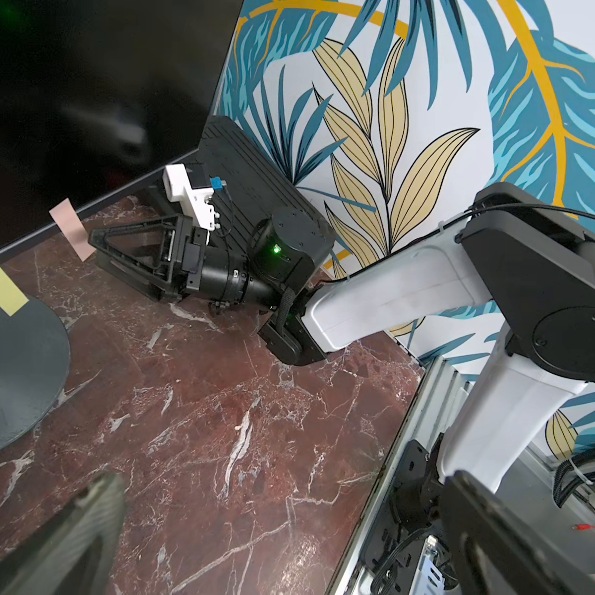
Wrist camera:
Input: How much lateral travel brings the tool tip in line with the pink sticky note at [63, 213], in cm? Use a full sentence.
Output: The lateral shift required before the jaws line up with the pink sticky note at [63, 213] is 19.8 cm to the left.
Input: What's the camera's distance to the pink sticky note at [63, 213], in cm? Use a full sentence.
Output: The distance between the camera and the pink sticky note at [63, 213] comes out to 30.1 cm.
Input: From the end effector's own viewpoint, up or down to point at the pink sticky note at [63, 213]? Use a full sentence.
Output: Pointing the TCP at the pink sticky note at [63, 213] means moving it in the image up.
